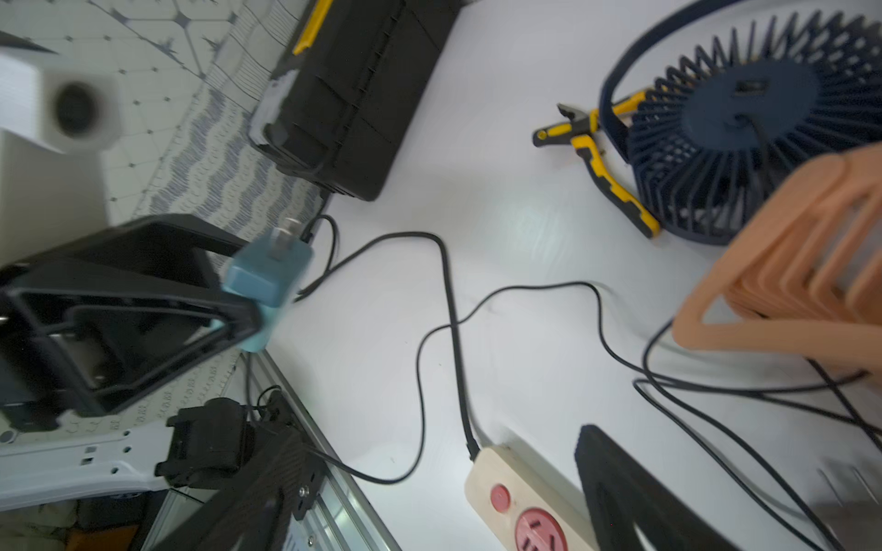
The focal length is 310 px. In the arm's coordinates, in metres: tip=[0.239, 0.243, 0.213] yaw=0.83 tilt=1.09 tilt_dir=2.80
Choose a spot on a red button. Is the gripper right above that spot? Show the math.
Red button: at (500, 498)
Where the gripper would land: (594, 448)
Error right in the image ~ -0.069 m
Error up in the image ~ -0.033 m
Image right, in the arm's axes = (cos(yaw), sin(yaw)) = (cos(0.83), sin(0.83)) = (0.675, 0.738)
Image up, in the arm's axes = (-sin(yaw), cos(yaw)) = (-0.738, 0.675)
Move = error right * image right + error up * image up = -0.069 * (0.675, 0.738) + (-0.033) * (-0.738, 0.675) = (-0.022, -0.073) m
Goal = tip + move = (0.239, 0.243) + (-0.022, -0.073) = (0.217, 0.170) m
Distance to move = sqrt((-0.022)**2 + (-0.073)**2) = 0.076 m
Lined up (within 0.02 m)? 0.076 >= 0.02, so no
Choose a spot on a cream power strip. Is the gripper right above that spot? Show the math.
Cream power strip: at (525, 511)
Where the gripper would land: (594, 448)
Error right in the image ~ -0.050 m
Error up in the image ~ -0.039 m
Image right, in the arm's axes = (cos(yaw), sin(yaw)) = (cos(0.83), sin(0.83)) = (0.675, 0.738)
Image up, in the arm's axes = (-sin(yaw), cos(yaw)) = (-0.738, 0.675)
Move = error right * image right + error up * image up = -0.050 * (0.675, 0.738) + (-0.039) * (-0.738, 0.675) = (-0.005, -0.063) m
Goal = tip + move = (0.239, 0.243) + (-0.005, -0.063) = (0.234, 0.180) m
Distance to move = sqrt((-0.005)**2 + (-0.063)**2) = 0.063 m
Lined up (within 0.02 m)? 0.063 >= 0.02, so no
